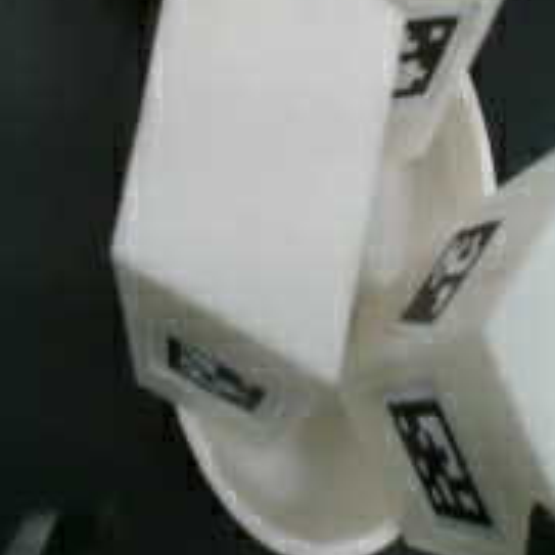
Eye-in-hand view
[request] What's the depth of the spot at (x=338, y=246) in this frame?
Options: 7.6 cm | 20.5 cm | 12.5 cm | 4.6 cm
[reply] 7.6 cm
[request] Is the gap between the camera and the spot at (x=384, y=148) smaller than 6 cm?
Options: No | Yes
[reply] No
[request] Distance between the spot at (x=219, y=280) and the spot at (x=234, y=29) please
Options: 2.2 cm | 4.6 cm
[reply] 2.2 cm
[request] Measure how much further back the spot at (x=390, y=308) is relative to the spot at (x=311, y=292).
Options: 3.7 cm | 6.5 cm
[reply] 6.5 cm
[request] Would you say the spot at (x=219, y=280) sits under 6 cm away from the camera?
Options: No | Yes
[reply] No
